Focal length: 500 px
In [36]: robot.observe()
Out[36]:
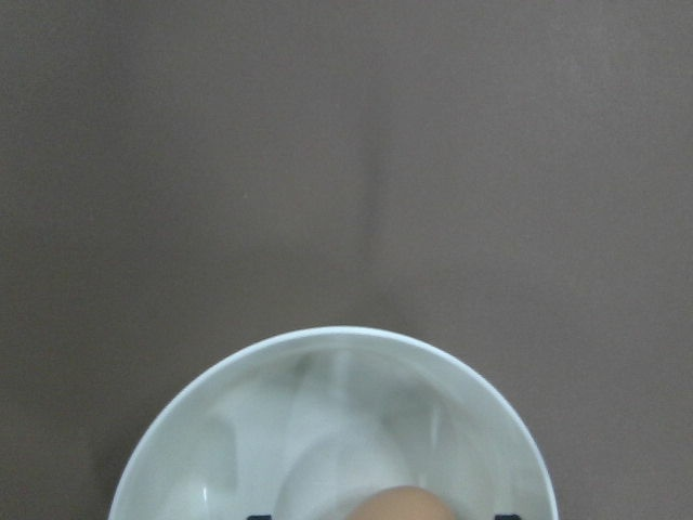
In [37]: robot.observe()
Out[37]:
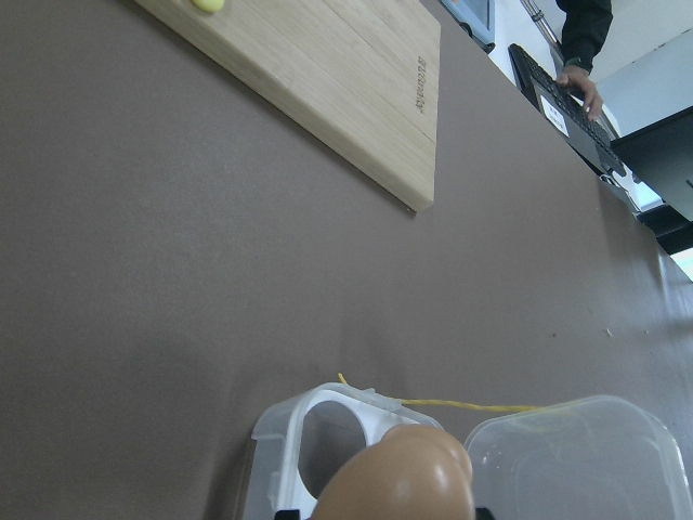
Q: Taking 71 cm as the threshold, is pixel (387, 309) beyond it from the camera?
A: no
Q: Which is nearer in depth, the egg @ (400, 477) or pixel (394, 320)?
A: egg @ (400, 477)
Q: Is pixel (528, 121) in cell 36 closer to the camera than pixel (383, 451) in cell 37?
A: no
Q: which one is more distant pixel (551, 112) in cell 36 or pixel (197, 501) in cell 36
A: pixel (551, 112) in cell 36
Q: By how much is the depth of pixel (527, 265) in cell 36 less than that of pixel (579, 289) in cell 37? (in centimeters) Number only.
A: 37.8
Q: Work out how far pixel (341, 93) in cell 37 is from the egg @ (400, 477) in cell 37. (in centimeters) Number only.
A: 26.7
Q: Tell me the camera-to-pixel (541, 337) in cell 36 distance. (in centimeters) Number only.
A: 18.6
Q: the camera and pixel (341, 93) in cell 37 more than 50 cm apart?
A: no
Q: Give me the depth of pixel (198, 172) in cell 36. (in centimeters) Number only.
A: 17.6
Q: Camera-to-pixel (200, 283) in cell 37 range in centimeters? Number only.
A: 23.8
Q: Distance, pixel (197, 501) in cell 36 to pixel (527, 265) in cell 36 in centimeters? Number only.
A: 14.0
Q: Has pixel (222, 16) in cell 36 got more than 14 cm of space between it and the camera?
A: yes
